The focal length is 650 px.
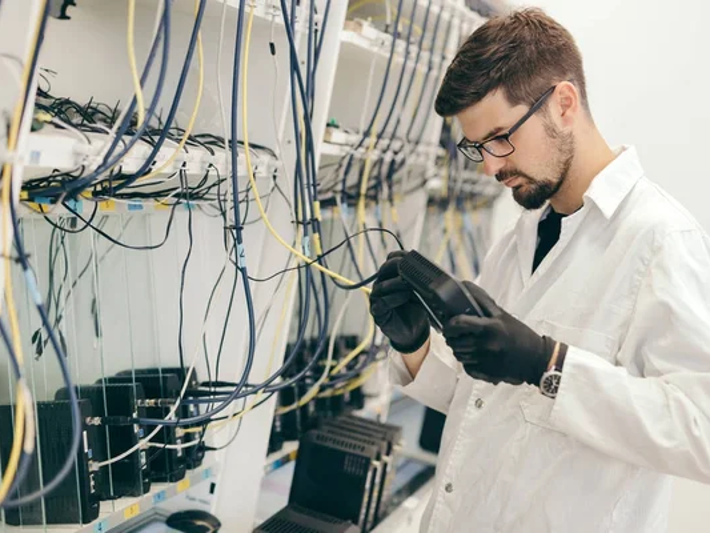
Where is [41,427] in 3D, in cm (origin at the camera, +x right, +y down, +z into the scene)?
(-59, 30, 120)

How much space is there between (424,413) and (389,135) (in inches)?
52.0

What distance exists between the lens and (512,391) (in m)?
1.35

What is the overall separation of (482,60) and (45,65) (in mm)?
938

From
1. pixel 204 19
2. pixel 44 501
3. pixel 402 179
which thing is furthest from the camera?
pixel 402 179

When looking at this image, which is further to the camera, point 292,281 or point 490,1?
point 490,1

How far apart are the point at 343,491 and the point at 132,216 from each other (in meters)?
0.94

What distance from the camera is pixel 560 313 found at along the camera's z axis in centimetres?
130

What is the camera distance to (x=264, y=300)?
1.64m

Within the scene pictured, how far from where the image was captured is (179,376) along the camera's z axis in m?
1.51

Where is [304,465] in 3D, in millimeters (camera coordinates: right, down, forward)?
(-144, 567, 1843)

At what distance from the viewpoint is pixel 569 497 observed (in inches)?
49.2

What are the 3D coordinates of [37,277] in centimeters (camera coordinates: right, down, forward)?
(-61, 2, 124)

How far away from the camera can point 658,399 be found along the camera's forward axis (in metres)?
1.11

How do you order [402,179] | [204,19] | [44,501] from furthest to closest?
[402,179] → [204,19] → [44,501]

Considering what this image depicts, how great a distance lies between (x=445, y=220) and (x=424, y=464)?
100cm

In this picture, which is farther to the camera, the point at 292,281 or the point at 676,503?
the point at 676,503

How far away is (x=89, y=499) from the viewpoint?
4.08ft

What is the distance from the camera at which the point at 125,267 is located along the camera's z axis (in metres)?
1.45

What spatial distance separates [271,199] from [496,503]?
86cm

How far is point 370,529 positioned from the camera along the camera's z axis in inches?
76.4

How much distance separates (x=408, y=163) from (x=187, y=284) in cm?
89

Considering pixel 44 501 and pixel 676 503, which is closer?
pixel 44 501
